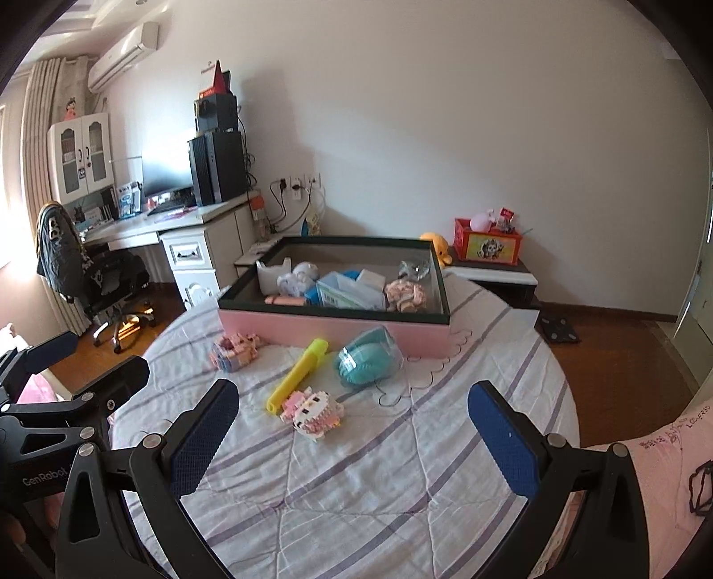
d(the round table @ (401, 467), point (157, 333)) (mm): 1890
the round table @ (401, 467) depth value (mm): 194
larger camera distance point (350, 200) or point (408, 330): point (350, 200)
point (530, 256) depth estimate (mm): 1386
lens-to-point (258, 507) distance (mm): 161
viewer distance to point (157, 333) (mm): 1513
